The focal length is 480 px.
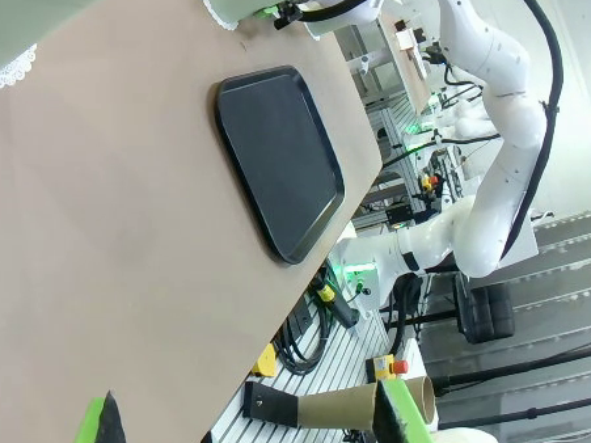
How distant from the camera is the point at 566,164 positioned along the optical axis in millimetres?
4391

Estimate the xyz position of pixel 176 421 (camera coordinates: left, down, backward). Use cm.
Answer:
(10.3, 17.7, -38.7)

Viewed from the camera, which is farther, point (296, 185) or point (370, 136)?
point (370, 136)

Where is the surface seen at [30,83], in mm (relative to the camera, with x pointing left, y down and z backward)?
(211, -114, -332)

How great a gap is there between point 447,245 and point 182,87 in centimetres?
78.0

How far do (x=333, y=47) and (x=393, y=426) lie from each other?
1.14 m

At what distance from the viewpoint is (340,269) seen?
1.15 metres

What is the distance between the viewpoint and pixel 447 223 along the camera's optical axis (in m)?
1.09

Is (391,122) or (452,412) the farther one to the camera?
(452,412)

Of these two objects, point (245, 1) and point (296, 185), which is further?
point (296, 185)

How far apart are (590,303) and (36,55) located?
15.069 feet

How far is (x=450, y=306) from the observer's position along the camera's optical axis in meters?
3.68

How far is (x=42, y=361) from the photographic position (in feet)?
0.95

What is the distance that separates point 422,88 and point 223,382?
2.67 meters

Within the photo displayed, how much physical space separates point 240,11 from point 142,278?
44.7cm

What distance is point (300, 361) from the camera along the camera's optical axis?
888 mm

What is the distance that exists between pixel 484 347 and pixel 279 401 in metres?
3.77

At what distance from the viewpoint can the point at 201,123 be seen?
53.6cm

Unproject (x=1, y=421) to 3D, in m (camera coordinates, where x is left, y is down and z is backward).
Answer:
(0.187, 0.129, -0.247)

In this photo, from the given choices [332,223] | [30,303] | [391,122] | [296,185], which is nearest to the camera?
[30,303]

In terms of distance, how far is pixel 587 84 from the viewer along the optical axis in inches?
153.84

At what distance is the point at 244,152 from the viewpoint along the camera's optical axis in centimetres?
60.6

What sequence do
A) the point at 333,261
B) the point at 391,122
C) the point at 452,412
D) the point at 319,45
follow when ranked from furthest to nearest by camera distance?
the point at 452,412 > the point at 391,122 > the point at 333,261 > the point at 319,45
